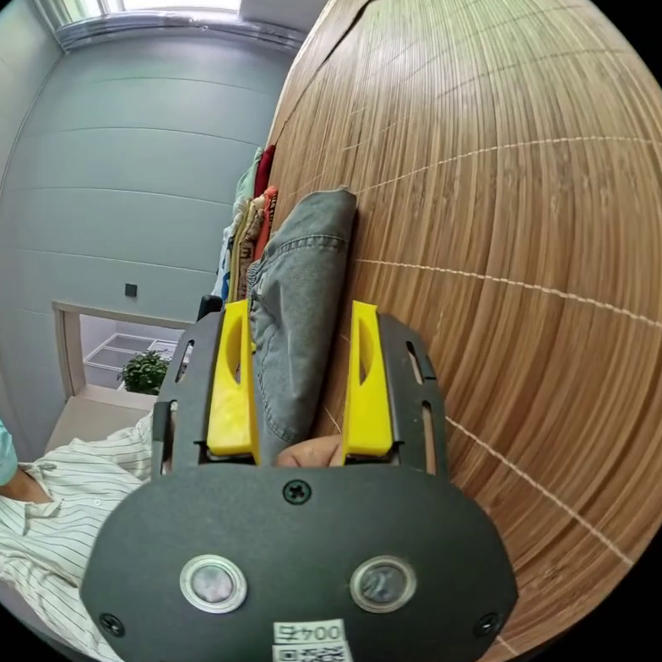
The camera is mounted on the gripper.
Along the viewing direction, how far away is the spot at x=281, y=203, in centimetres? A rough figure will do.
55
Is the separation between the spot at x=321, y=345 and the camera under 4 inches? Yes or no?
no
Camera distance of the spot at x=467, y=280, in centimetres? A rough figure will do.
11
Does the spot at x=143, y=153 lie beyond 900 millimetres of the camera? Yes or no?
yes
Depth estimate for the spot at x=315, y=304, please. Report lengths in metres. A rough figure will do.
0.20
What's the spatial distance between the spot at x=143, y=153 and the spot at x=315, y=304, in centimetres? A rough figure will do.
231
